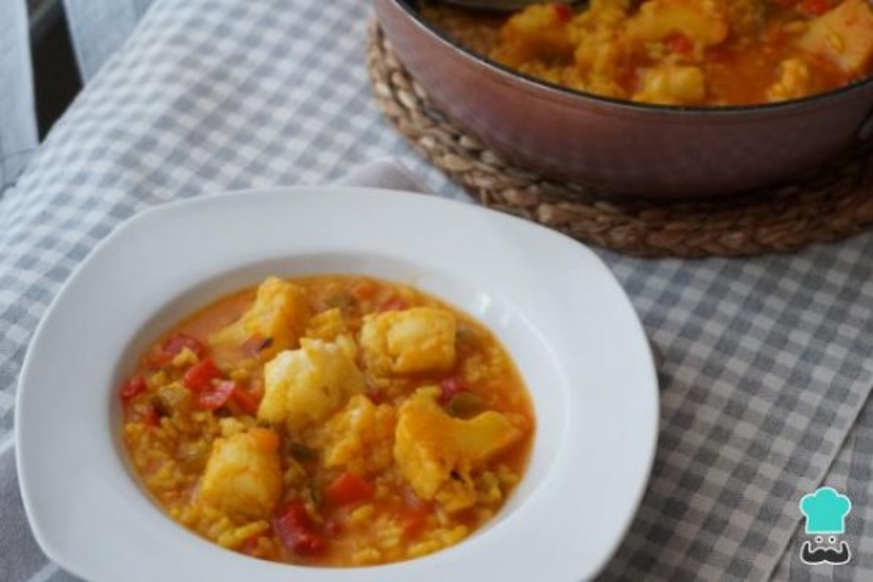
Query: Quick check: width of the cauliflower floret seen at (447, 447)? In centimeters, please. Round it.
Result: Around 4 cm, I'd say.
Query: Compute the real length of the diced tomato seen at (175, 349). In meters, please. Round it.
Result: Best guess, 0.02 m.
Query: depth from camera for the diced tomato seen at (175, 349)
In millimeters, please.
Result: Around 836 mm.
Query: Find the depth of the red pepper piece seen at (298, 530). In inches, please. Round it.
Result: About 30 in from the camera.
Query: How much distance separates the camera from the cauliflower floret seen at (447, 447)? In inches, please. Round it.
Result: It's 31 in away.
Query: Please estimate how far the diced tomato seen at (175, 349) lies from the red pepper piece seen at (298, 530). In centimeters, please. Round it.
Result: Best guess: 10 cm.
